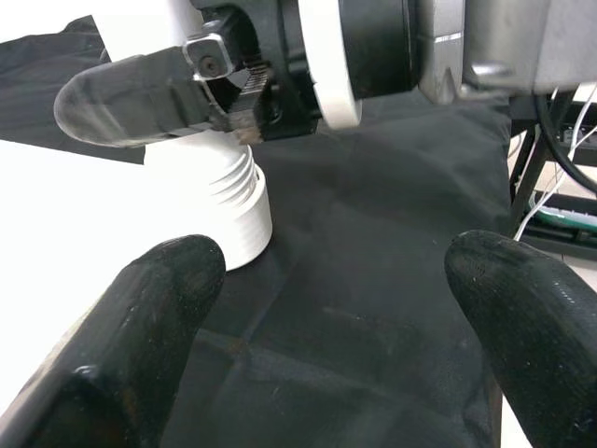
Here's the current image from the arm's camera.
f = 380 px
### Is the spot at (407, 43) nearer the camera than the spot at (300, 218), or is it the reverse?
spot at (407, 43)

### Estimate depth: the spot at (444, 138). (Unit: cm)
24.9

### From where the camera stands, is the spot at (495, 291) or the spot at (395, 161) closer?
spot at (495, 291)

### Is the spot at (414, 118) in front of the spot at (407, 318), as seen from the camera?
No.

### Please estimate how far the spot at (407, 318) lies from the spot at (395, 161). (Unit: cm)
11.4

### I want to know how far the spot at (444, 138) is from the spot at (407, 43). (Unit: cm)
16.8

